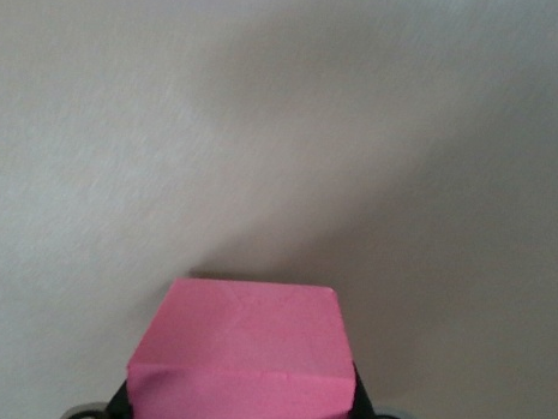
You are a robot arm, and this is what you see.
**Question:** At what distance from the camera does the pink block at pixel (240, 389) appear? Use cm. Format: JSON
**Answer:** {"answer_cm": 12.1}

**Question:** What's the 3D distance the spot at pixel (30, 227) to the pink block at pixel (240, 389)? Use cm. Format: JSON
**Answer:** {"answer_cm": 11.1}

**Question:** What's the distance from my viewpoint to the spot at pixel (527, 165)? Use cm. Format: JSON
**Answer:** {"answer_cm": 17.4}

**Question:** I'm wondering how far the spot at pixel (527, 165) is from the spot at pixel (429, 55). Use cm. Format: JSON
**Answer:** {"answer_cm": 5.5}

**Question:** What distance is the spot at pixel (429, 55) from the camera at? Use cm. Format: JSON
**Answer:** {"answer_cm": 16.6}

**Question:** Compare the spot at pixel (215, 325) with the spot at pixel (19, 40): which one is closer to the camera? Format: JSON
**Answer:** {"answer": "spot at pixel (215, 325)"}

**Question:** Tell me how far it is between the spot at pixel (215, 325) and the spot at pixel (19, 40). Use cm. Format: JSON
**Answer:** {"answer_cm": 12.3}

**Question:** how far is the spot at pixel (443, 4) from the spot at pixel (275, 211) in real life
Use cm. Format: JSON
**Answer:** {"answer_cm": 9.4}

